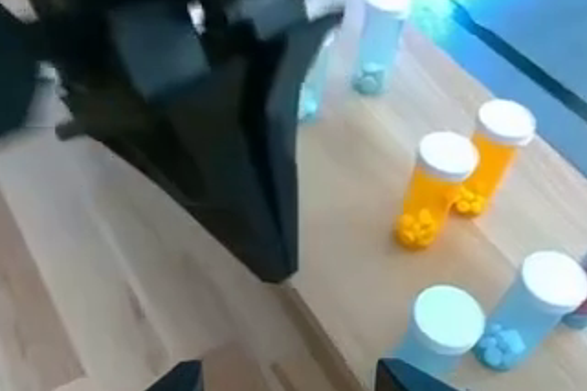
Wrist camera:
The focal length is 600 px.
If the image centre were the origin and the x-axis pointed left, would the orange medicine bottle at 444,162's x value be positive or negative?
negative
Which would survive longer if the image were gradually cropped from the right: the white cap at 554,279 or the orange medicine bottle at 444,162?
the orange medicine bottle
As the wrist camera sees it, which direction, left or right, takes the gripper away from contact with the white cap at 554,279?
left
